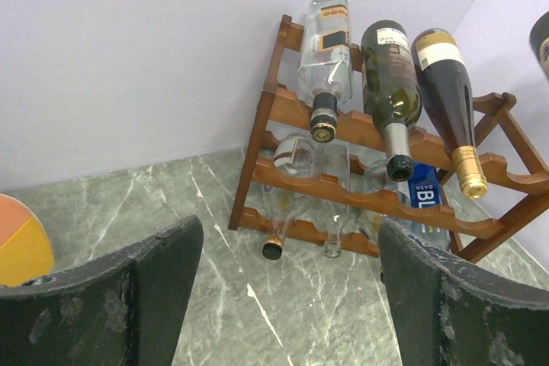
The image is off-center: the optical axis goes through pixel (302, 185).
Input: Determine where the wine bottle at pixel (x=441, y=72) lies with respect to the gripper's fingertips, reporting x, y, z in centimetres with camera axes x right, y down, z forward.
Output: (20.9, -18.2, 32.6)
